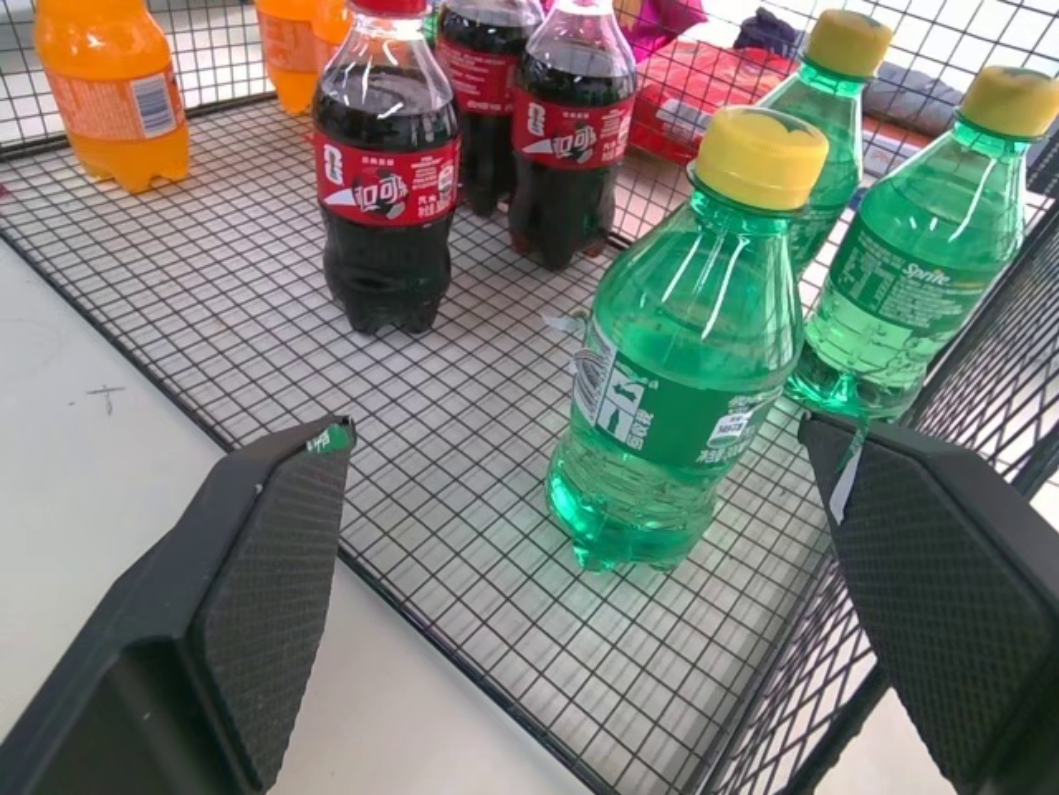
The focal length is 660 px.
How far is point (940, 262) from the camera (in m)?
0.257
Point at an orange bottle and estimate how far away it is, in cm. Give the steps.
Location: (101, 48)
Edge pixels: (58, 105), (173, 69)
Size in the image = √((173 - 58)² + (105 - 69)²) = 121 px
Physical size ≈ 6.2 cm
Depth = focal length · physical size / size in the image = 660 · 6.2 / 121 = 33.8 cm
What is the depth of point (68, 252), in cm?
34.8
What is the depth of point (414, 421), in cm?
29.9
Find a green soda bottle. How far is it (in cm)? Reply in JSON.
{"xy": [848, 42], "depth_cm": 25.0}
